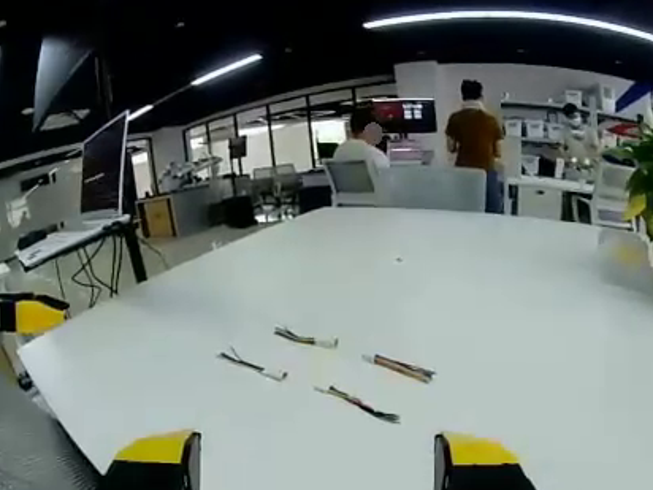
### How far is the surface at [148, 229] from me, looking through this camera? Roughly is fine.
4.8 m

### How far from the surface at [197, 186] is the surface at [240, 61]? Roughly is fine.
2.1 m

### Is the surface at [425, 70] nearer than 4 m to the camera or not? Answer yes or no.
no

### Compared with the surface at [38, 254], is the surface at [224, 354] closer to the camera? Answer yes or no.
yes

